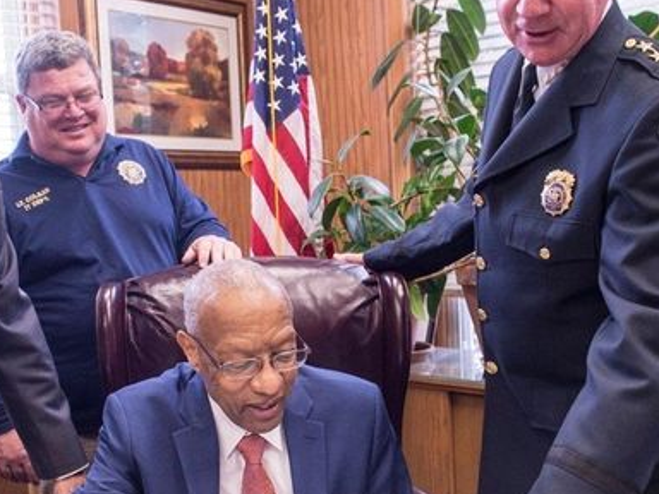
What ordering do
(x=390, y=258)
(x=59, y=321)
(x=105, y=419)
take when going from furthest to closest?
(x=59, y=321) > (x=390, y=258) > (x=105, y=419)

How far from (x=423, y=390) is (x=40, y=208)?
1.28 meters

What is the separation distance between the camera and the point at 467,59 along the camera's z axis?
10.6ft

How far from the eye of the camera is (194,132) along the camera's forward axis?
356 centimetres

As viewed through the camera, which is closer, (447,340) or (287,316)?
(287,316)

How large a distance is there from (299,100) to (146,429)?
6.72ft

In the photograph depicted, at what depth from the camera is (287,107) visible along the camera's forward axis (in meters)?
3.22

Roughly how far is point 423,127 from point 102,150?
145 centimetres

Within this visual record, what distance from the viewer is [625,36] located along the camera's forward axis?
3.92 ft

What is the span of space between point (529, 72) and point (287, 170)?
1.86m

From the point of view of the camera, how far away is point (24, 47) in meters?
2.16

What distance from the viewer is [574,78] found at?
1.19 metres

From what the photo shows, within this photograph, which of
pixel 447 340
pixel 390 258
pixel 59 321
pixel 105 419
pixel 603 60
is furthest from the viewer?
pixel 447 340

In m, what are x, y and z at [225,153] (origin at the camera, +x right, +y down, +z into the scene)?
(-0.44, -0.40, 3.70)

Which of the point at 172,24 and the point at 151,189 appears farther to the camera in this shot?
the point at 172,24

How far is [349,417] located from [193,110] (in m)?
2.33

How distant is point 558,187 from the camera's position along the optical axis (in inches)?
46.6

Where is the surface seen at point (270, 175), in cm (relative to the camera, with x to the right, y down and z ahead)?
(-22, -26, 314)

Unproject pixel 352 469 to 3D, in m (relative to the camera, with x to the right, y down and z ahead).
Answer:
(0.04, 0.36, 1.43)

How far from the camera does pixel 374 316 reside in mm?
1875

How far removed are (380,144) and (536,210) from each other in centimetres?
247

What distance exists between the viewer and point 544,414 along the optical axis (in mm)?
1269

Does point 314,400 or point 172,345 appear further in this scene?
point 172,345
